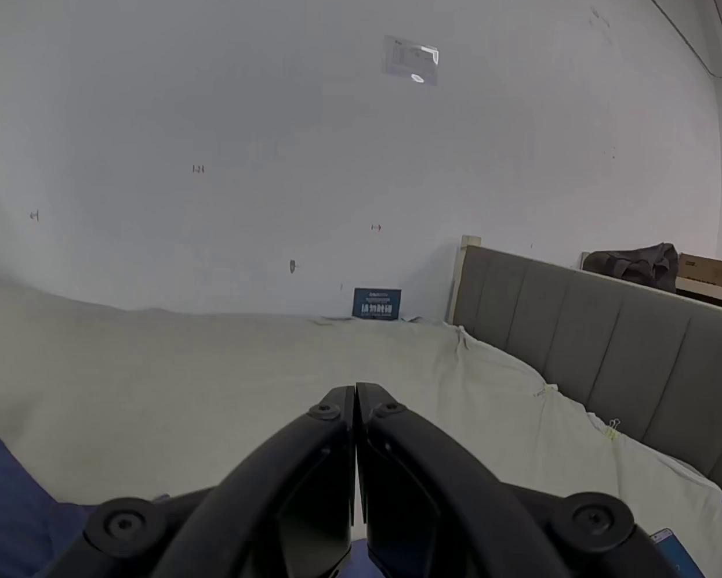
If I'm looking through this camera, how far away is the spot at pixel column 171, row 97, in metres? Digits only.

0.81

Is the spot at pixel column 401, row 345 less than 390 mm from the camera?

No

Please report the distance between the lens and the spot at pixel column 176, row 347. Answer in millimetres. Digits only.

720

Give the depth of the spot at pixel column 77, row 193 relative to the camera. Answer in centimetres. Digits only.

80

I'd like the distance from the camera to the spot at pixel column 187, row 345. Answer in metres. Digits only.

0.74

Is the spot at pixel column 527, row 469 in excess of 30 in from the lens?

No

